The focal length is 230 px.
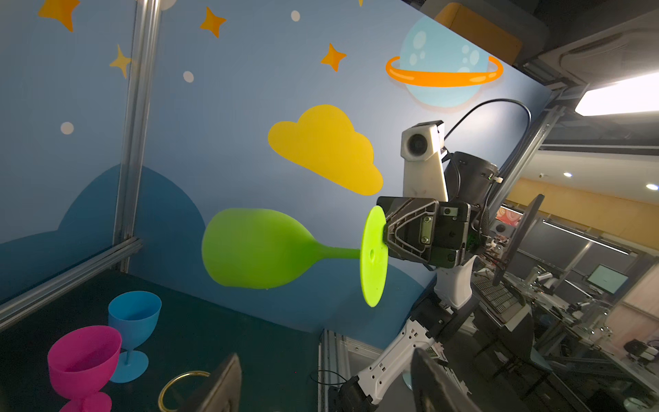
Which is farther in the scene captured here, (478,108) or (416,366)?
(478,108)

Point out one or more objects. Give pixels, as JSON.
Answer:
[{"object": "magenta glass", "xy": [84, 360]}, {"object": "standing blue glass", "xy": [133, 321]}, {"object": "lime wine glass", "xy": [257, 248]}]

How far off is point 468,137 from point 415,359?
0.76m

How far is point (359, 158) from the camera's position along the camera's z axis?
0.68 meters

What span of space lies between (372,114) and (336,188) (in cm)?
21.4

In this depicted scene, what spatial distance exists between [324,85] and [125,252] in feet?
2.44

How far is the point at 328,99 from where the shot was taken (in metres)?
0.62

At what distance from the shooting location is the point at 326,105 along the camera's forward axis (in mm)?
627

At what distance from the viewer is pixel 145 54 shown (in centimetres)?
55.5

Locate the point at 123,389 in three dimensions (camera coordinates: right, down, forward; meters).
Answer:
(-0.419, 0.309, 0.480)

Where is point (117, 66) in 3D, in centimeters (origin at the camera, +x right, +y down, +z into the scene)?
(-46.8, -34.5, 52.6)

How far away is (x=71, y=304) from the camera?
1.915 ft

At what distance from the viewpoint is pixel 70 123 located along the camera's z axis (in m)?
0.47

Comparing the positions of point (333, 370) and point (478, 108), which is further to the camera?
point (333, 370)

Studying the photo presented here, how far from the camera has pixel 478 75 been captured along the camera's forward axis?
0.62m

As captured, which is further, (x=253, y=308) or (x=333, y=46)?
(x=253, y=308)

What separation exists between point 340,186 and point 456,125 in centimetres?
33.9

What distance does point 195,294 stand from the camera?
818mm
